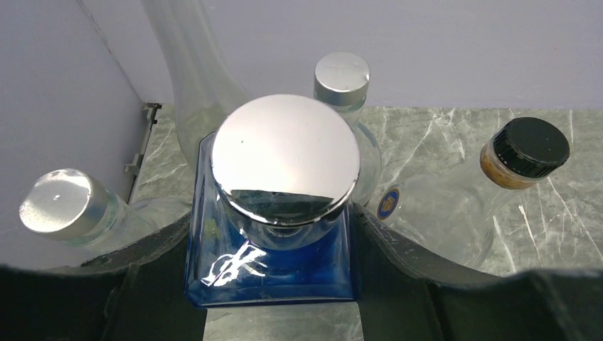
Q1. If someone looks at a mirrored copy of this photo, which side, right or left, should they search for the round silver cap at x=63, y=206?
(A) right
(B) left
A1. A

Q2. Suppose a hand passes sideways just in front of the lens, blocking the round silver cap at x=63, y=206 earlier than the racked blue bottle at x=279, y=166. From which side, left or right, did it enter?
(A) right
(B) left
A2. B

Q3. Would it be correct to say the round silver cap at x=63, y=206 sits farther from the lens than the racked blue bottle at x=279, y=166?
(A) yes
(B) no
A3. A

